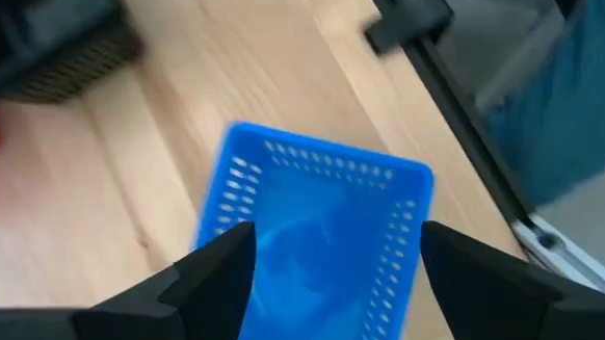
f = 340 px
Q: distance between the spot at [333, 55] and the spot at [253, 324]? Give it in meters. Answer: 0.20 metres
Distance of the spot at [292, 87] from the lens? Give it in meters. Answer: 0.25 metres
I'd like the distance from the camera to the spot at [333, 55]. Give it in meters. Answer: 0.25 metres
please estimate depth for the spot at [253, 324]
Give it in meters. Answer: 0.23 metres
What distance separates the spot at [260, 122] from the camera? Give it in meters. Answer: 0.25 metres
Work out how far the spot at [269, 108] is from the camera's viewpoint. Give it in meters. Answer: 0.25 metres
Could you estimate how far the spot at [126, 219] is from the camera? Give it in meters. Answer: 0.25 metres
